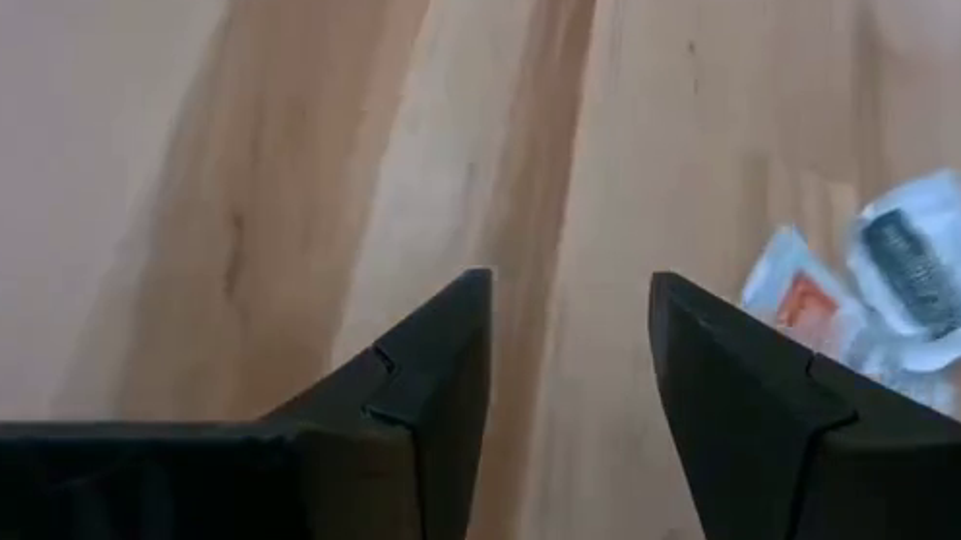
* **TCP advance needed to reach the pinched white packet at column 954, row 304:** 6 cm.
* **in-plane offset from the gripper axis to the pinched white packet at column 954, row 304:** 11 cm right, 3 cm down.
